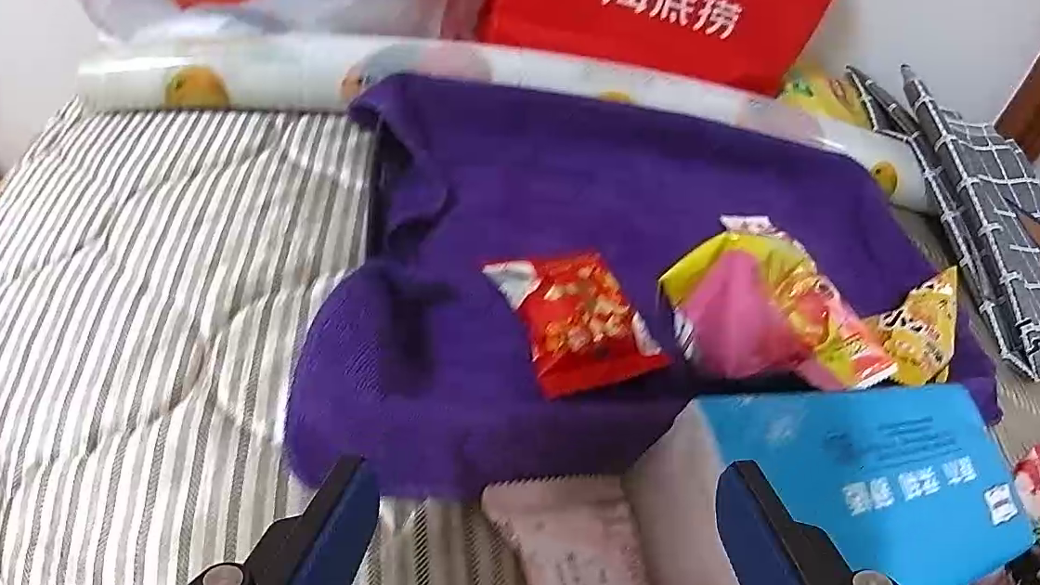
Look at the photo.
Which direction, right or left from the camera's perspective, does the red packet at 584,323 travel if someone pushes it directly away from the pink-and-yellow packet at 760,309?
left
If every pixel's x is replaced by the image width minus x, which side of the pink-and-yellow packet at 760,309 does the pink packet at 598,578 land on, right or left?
right
